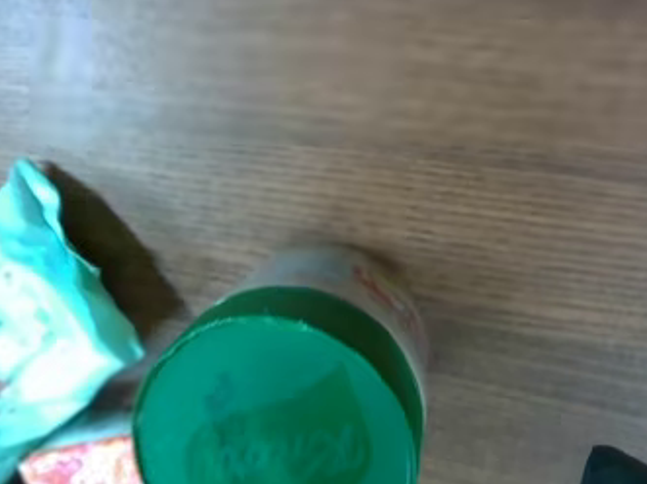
[request] Say whether the point at 501,10 is located less than 300 mm from the camera that shot this.
[reply] Yes
[request] Does the gap between the lens and the point at 260,67 exceed 100 mm?
[reply] Yes
[request] Identify whichever of the point at 274,0 and the point at 172,363 lies farther from the camera.
[reply] The point at 274,0
[request] Is the distance from the camera to the point at 208,418 smaller than the distance from the camera to the point at 165,164?
[reply] Yes
[request] dist the point at 165,164 to the point at 274,0? [millimeters] No need to be exact.
[reply] About 68 mm
[request] Range to the point at 317,344? [millimeters] No need to be exact.
[reply] About 135 mm
